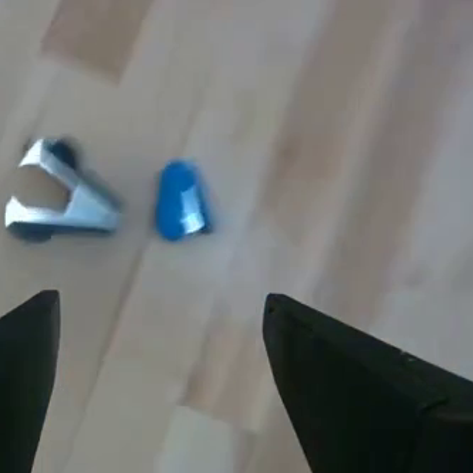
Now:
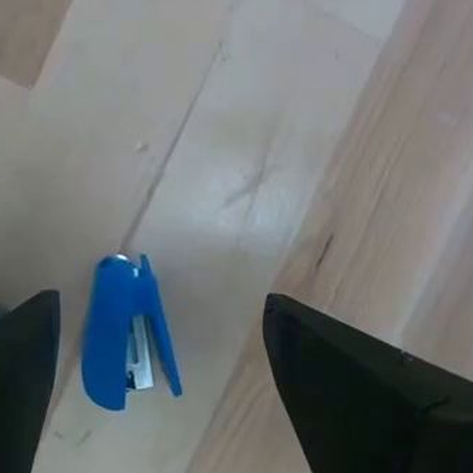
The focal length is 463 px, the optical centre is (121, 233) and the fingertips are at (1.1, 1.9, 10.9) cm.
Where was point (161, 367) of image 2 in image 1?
[203, 219]
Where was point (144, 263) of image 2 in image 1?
[190, 164]
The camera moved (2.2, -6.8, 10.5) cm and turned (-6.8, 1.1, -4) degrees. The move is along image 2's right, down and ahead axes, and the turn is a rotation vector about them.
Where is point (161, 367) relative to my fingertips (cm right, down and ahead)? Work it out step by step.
Match in image 1: (203, 219)
Lens distortion: small
Without the rotation = (203, 219) rotated by (6.8, -1.1, 4) degrees = (197, 169)
Shift in y = 169 - 367 = -198 px
Pixels from centre = 169 - 233 = -64 px
Depth = (focal length × move down - pixels from centre × move ahead) / shift = (463 × (-6.8) - (-64) × 10.5) / (-198) = (-3148.4 - (-672)) / (-198) = -2476.4 / (-198) = 12.5 cm
Right of the camera = (x - centre x) × depth / focal length = (161 - 121) × 12.5 / 463 = 1.1 cm
Down from the camera = (y - centre y) × depth / focal length = (367 - 233) × 12.5 / 463 = 3.6 cm
Offset = (right, down, depth) - fingertips = (1.1, 3.6, 12.5) - (1.1, 1.9, 10.9) = (0.0, 1.7, 1.6) cm
Between the fingers? no
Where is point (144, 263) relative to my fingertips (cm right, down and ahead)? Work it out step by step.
Match in image 1: (190, 164)
Lens distortion: small
Without the rotation = (190, 164) rotated by (6.8, -1.1, 4) degrees = (189, 112)
Shift in y = 112 - 263 = -151 px
Pixels from centre = 112 - 233 = -121 px
Depth = (focal length × move down - pixels from centre × move ahead) / shift = (463 × (-6.8) - (-121) × 10.5) / (-151) = (-3148.4 - (-1270.5)) / (-151) = -1877.9 / (-151) = 12.4 cm
Right of the camera = (x - centre x) × depth / focal length = (144 - 121) × 12.4 / 463 = 0.6 cm
Down from the camera = (y - centre y) × depth / focal length = (263 - 233) × 12.4 / 463 = 0.8 cm
Offset = (right, down, depth) - fingertips = (0.6, 0.8, 12.4) - (1.1, 1.9, 10.9) = (-0.5, -1.1, 1.5) cm
Between the fingers? no
